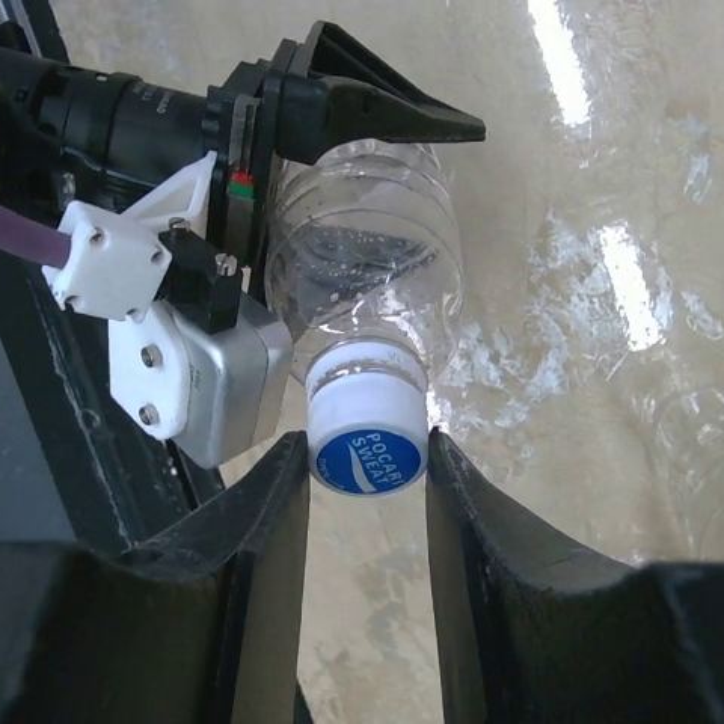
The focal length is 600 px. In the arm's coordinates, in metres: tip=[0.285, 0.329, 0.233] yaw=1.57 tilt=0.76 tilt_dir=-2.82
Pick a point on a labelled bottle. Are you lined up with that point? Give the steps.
Labelled bottle: at (364, 270)
Spot straight below the gripper: (368, 442)
Gap right in the image ≈ -0.013 m
Gap up in the image ≈ 0.043 m
Image right, in the arm's axes = (cos(yaw), sin(yaw)) = (cos(1.57), sin(1.57)) = (0.001, 1.000)
Image up, in the arm's axes = (-sin(yaw), cos(yaw)) = (-1.000, 0.001)
Move = gap right × image right + gap up × image up = -0.013 × (0.001, 1.000) + 0.043 × (-1.000, 0.001) = (-0.043, -0.013) m
New position = tip + move = (0.285, 0.329) + (-0.043, -0.013) = (0.242, 0.316) m
Distance to move = √((-0.043)² + (-0.013)²) = 0.045 m
Lined up (within 0.02 m)? 0.045 ≥ 0.02, so no
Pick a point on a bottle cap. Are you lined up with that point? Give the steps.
Bottle cap: at (367, 385)
Spot straight below the gripper: (368, 442)
Gap right in the image ≈ 0.004 m
Gap up in the image ≈ 0.017 m
Image right, in the arm's axes = (cos(yaw), sin(yaw)) = (cos(1.57), sin(1.57)) = (0.001, 1.000)
Image up, in the arm's axes = (-sin(yaw), cos(yaw)) = (-1.000, 0.001)
Move = gap right × image right + gap up × image up = 0.004 × (0.001, 1.000) + 0.017 × (-1.000, 0.001) = (-0.017, 0.004) m
New position = tip + move = (0.285, 0.329) + (-0.017, 0.004) = (0.268, 0.333) m
Distance to move = √((-0.017)² + 0.004²) = 0.017 m
Lined up (within 0.02 m)? 0.017 < 0.02, so yes
